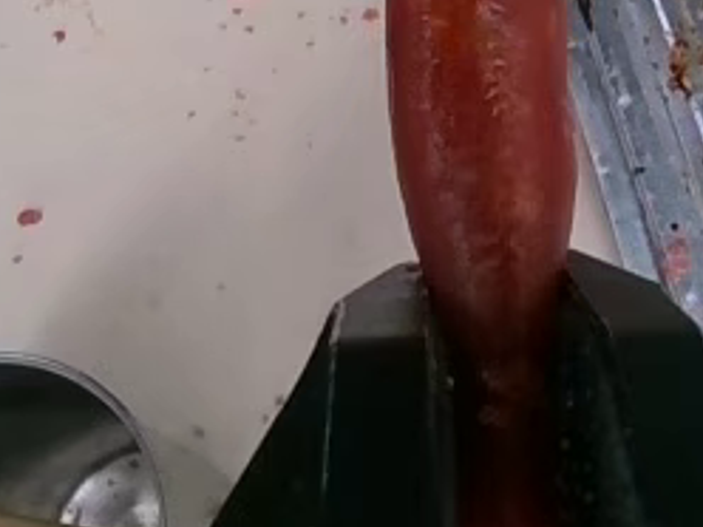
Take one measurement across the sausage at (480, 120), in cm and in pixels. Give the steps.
Actual size ≈ 1.4 cm
Edges: (392, 124), (570, 117)
Apparent size = √((570 − 392)² + (124 − 117)²) = 178 px
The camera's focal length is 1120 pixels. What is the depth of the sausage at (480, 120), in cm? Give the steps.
Depth = focal length × actual size / apparent size = 1120 × 1.4 / 178 = 8.8 cm
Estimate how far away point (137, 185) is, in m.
0.295
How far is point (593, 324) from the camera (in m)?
0.081
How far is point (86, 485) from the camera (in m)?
0.260
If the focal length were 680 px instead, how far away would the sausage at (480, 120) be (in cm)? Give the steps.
Depth = focal length × actual size / apparent size = 680 × 1.4 / 178 = 5.3 cm
